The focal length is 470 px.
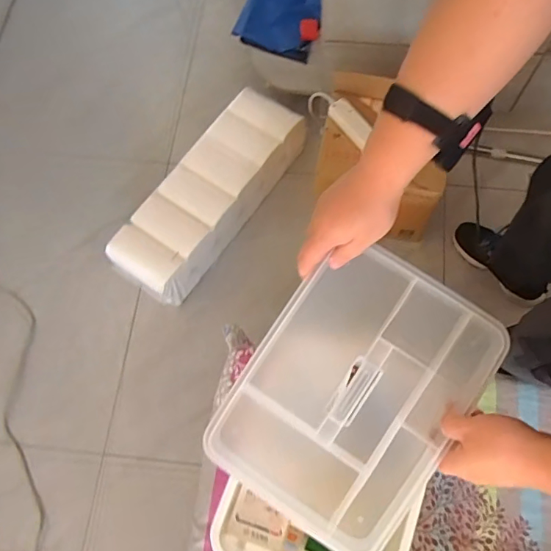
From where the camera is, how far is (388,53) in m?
1.087

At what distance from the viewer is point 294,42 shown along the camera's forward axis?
1372 millimetres

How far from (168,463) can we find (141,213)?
1.931ft

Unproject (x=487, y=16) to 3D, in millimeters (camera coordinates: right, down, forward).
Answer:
(152, -186, 327)

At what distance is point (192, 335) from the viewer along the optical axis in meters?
1.216

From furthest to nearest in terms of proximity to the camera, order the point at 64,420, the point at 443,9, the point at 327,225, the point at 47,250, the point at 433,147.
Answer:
the point at 47,250
the point at 64,420
the point at 327,225
the point at 433,147
the point at 443,9

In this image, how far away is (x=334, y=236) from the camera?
0.461 m

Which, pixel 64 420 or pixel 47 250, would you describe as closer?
pixel 64 420

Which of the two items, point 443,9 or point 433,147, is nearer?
point 443,9

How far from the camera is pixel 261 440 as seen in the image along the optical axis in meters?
0.579

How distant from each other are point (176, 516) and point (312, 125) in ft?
3.443

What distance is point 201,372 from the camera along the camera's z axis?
3.888 feet

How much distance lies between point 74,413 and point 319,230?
967 mm

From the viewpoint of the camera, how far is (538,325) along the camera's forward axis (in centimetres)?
65.3

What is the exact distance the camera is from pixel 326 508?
540mm

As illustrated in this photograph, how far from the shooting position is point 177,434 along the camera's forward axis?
44.75 inches

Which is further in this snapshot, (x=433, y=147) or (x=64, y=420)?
(x=64, y=420)

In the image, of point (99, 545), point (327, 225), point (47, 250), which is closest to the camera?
point (327, 225)

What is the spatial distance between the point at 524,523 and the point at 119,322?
3.233 ft

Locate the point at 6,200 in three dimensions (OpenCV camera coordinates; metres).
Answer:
(-0.757, -0.213, 1.381)

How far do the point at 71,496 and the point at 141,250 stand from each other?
579 millimetres

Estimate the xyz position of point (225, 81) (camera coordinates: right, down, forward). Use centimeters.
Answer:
(-14.9, -59.8, 145.8)

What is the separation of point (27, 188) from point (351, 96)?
0.952m
